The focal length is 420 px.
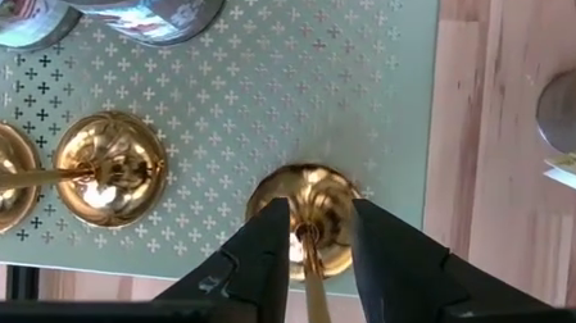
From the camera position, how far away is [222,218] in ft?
0.773

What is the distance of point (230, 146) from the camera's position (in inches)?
9.21

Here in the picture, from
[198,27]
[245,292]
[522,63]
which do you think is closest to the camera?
[245,292]

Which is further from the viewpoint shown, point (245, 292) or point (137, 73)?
point (137, 73)

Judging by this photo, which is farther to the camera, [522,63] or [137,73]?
[522,63]

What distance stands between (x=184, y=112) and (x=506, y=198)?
297 mm

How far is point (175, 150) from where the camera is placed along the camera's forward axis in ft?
0.774

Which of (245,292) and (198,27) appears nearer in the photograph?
(245,292)

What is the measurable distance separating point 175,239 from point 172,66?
99 millimetres

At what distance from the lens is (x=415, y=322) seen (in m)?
0.067

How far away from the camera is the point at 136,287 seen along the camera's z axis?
397 millimetres

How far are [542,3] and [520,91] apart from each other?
0.080m

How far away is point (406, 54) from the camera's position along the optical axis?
0.739ft

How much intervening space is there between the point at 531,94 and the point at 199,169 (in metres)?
0.306

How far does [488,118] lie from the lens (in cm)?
37.3

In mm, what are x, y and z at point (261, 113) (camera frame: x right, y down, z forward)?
(-15, -27, 232)

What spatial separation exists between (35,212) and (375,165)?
0.651ft

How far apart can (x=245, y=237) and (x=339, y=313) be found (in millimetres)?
337

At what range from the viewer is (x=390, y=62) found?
0.741ft

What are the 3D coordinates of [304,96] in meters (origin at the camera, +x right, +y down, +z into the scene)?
(0.009, -0.036, 0.230)

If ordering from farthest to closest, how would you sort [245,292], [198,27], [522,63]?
[522,63] → [198,27] → [245,292]

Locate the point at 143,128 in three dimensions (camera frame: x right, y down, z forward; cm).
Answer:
(-8.3, -1.9, 23.5)

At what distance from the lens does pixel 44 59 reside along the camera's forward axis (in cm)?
23.7
